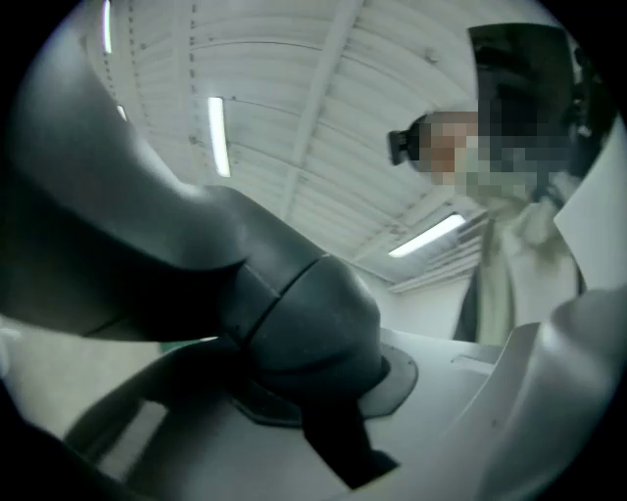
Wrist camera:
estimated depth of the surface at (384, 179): 1634 millimetres
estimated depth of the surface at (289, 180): 1937 millimetres
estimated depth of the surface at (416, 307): 2796 millimetres
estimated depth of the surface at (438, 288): 2425 millimetres
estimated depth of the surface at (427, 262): 2580 millimetres
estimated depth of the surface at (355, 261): 3058 millimetres
